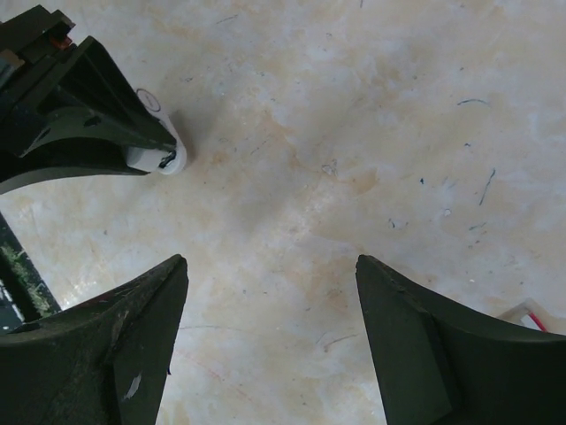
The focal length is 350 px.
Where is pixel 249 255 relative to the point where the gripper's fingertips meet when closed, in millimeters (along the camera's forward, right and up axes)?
(114, -21, -10)

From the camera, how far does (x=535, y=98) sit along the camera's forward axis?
8.25 inches

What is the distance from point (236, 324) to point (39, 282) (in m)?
0.21

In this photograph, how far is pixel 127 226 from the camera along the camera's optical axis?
0.971 ft

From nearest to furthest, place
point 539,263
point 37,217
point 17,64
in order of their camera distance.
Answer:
point 17,64 < point 539,263 < point 37,217

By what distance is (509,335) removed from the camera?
0.216ft

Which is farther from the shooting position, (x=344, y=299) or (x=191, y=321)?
(x=191, y=321)

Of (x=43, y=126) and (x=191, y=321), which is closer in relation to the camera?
(x=43, y=126)

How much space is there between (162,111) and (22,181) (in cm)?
11.3

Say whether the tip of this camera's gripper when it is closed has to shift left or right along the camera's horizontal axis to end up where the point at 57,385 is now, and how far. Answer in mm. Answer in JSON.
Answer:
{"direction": "left", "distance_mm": 36}

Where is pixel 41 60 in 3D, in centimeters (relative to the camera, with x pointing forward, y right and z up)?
(15.1, -10.6, 6.8)

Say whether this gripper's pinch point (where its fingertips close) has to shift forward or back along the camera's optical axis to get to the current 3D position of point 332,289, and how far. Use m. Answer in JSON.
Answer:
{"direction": "forward", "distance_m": 0.096}

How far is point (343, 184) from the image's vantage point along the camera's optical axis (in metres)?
0.24

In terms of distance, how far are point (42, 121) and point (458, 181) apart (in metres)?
0.23

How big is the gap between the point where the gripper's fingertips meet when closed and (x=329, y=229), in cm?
10.4

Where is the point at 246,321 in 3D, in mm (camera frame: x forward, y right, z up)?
(263, -28, -81)

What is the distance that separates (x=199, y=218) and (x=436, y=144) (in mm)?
181

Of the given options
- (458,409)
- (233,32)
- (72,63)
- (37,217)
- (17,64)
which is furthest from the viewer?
(37,217)

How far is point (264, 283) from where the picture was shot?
259 millimetres

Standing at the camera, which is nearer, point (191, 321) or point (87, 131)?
point (87, 131)

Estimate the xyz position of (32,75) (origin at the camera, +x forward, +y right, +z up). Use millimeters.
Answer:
(140, -102, 57)

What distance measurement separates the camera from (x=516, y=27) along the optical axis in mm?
213

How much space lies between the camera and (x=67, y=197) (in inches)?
12.43

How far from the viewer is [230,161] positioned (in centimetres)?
26.9

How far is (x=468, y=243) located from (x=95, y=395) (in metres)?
0.22

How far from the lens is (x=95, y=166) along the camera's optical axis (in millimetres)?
211

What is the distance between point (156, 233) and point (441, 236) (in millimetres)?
217
